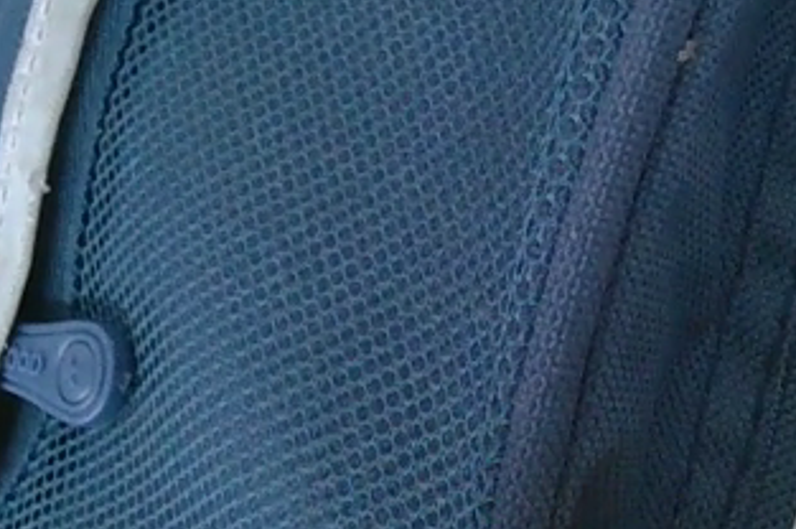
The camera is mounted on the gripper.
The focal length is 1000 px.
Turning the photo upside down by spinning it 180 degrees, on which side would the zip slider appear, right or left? right
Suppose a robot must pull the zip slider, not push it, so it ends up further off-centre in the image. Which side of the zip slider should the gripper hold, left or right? left
